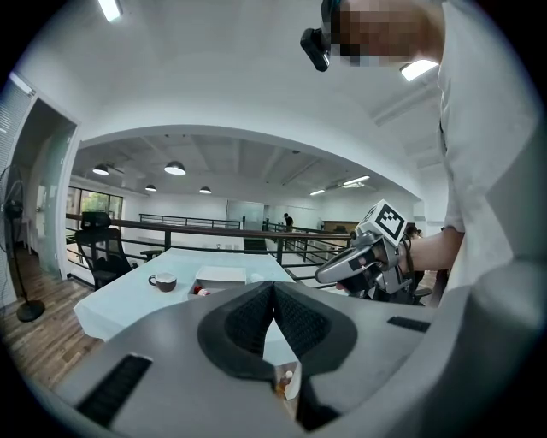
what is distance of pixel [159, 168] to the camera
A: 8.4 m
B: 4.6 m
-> B
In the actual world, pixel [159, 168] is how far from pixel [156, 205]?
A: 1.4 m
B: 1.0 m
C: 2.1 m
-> C
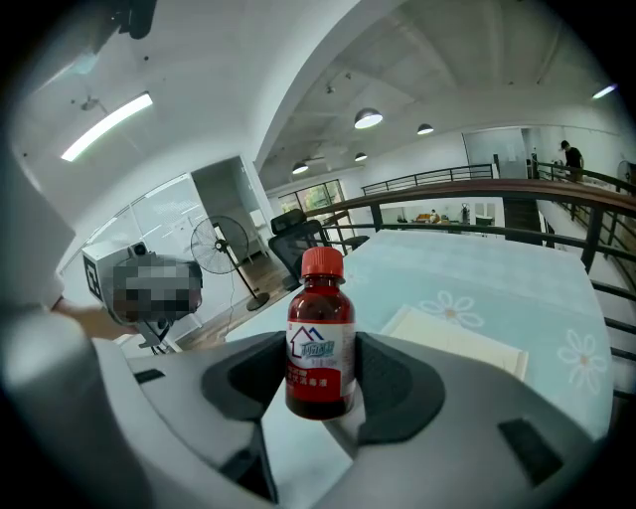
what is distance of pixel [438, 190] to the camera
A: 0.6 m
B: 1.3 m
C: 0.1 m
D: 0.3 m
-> A
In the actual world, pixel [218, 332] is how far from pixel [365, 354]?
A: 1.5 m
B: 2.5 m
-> B
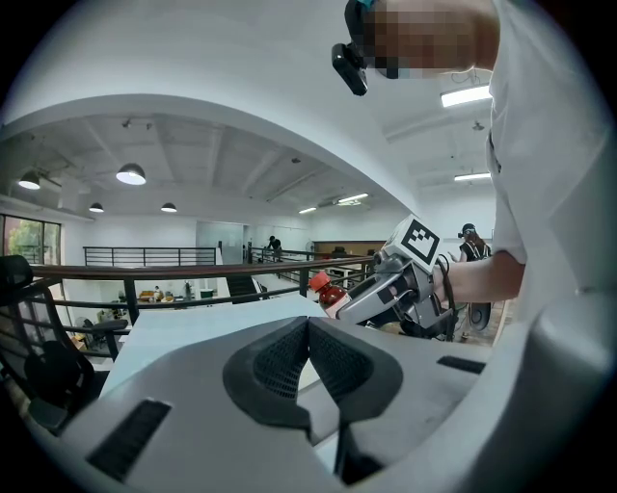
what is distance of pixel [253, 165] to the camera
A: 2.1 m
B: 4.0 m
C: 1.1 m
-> B
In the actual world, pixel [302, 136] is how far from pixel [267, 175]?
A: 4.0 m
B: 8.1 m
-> A
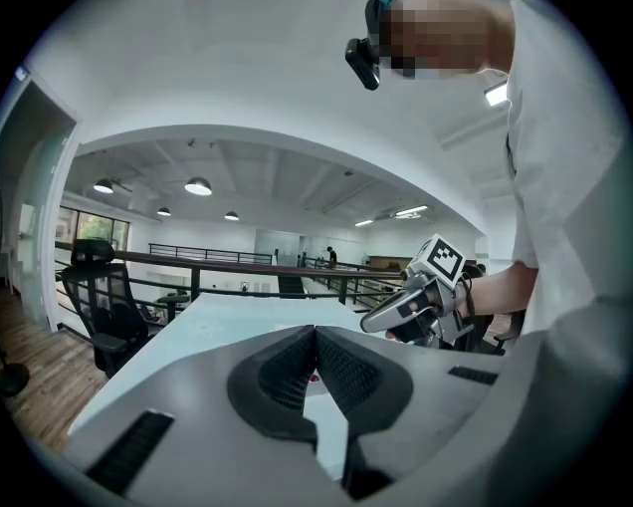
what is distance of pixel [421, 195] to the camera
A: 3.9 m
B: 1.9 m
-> B
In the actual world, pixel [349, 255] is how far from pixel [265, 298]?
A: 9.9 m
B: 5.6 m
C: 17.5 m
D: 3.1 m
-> B
